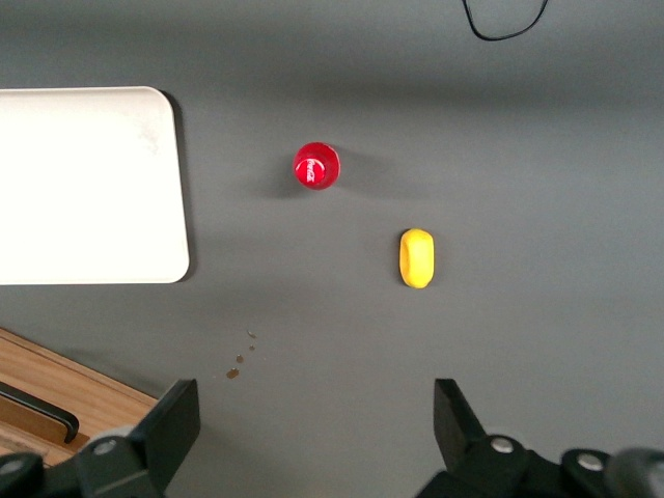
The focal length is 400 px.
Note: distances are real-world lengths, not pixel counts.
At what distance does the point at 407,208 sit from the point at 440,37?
21.9cm

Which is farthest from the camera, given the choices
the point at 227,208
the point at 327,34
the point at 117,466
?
the point at 227,208

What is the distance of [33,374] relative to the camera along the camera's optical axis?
55.7 cm

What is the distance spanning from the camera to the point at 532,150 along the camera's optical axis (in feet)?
1.745

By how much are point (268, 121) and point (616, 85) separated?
45.5 centimetres

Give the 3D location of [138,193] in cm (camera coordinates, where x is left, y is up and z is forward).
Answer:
(27.4, 7.7, 55.0)

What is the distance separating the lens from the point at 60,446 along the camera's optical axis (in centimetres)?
48.2

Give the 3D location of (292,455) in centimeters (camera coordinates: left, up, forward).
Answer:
(7.3, -33.8, 64.9)

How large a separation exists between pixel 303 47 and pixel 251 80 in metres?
0.078

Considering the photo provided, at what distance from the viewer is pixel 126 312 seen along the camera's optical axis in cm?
59.4

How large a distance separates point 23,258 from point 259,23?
1.548 feet

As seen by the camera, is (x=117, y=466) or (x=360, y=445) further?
(x=360, y=445)

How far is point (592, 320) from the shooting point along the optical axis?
588 mm

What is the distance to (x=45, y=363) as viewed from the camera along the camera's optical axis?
0.581m

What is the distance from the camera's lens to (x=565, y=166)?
21.10 inches

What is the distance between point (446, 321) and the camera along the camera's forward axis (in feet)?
1.938

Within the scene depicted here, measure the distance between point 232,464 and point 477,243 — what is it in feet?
1.727

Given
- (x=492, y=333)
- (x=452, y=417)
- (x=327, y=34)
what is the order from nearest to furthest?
(x=452, y=417) → (x=327, y=34) → (x=492, y=333)

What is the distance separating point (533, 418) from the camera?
62.8 cm

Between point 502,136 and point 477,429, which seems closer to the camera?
point 477,429

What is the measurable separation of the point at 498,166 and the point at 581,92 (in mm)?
137

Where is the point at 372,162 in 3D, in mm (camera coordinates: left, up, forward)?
(-48, 117, 538)
